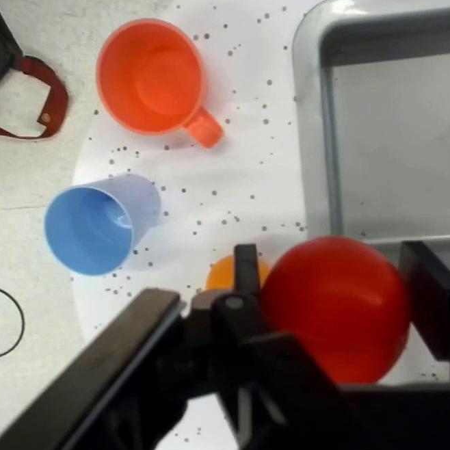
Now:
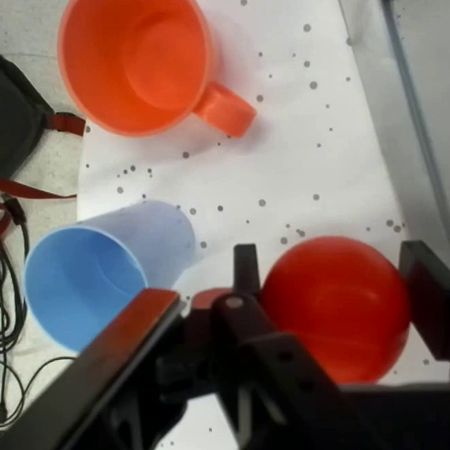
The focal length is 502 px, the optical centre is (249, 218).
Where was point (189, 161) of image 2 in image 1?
[168, 153]
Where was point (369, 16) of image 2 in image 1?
[312, 86]
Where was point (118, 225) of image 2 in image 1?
[117, 192]
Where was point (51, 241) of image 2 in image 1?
[67, 195]
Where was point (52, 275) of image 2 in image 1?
[62, 217]
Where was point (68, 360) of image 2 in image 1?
out of view
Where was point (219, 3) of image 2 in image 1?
[212, 49]
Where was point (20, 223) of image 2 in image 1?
out of view
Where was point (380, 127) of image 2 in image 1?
[304, 160]
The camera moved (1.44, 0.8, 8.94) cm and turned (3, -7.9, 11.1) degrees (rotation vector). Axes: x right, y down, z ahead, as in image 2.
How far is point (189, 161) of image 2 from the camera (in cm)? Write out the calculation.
Same point in image 1: (168, 153)
Lens distortion: small
With the camera's turn undone = (168, 153) rotated by (-3, 7.9, -11.1) degrees = (229, 190)
Disparity in x = 229 - 189 = 40 px
Pixels from centre = 229 - 249 = -20 px
Depth = (focal length × move right - pixels from centre × move ahead) / disparity = (502 × 1.44 - (-20) × 8.94) / 40 = (722.88 - (-178.8)) / 40 = 901.68 / 40 = 22.5 cm
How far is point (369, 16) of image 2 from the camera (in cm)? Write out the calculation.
Same point in image 1: (312, 86)
Lens distortion: small
With the camera's turn undone = (312, 86) rotated by (-3, 7.9, -11.1) degrees = (358, 94)
Disparity in y = 94 - 16 = 78 px
Pixels from centre = 94 - 218 = -124 px
Depth = (focal length × move down - pixels from centre × move ahead) / disparity = (502 × 0.8 - (-124) × 8.94) / 78 = (401.6 - (-1108.56)) / 78 = 1510.16 / 78 = 19.4 cm
